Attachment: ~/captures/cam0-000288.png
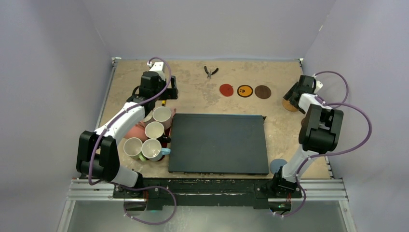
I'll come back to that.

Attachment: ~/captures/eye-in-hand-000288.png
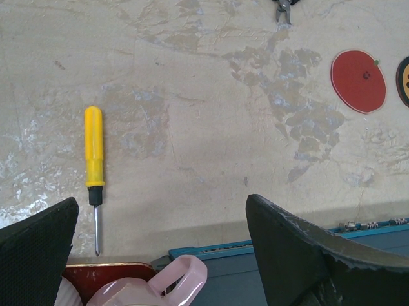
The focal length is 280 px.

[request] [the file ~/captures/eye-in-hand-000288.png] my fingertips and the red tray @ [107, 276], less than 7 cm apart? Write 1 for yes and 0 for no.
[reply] 0
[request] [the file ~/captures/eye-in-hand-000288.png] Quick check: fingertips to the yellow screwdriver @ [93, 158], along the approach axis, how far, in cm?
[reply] 9.9 cm forward.
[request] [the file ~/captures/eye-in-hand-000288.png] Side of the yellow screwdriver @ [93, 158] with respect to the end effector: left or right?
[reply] Should be left.
